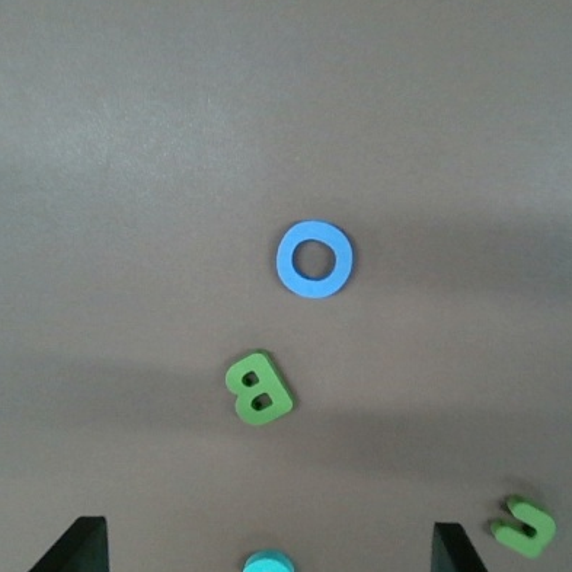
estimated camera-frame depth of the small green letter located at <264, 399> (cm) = 26.4
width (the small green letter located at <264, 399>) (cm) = 2.4
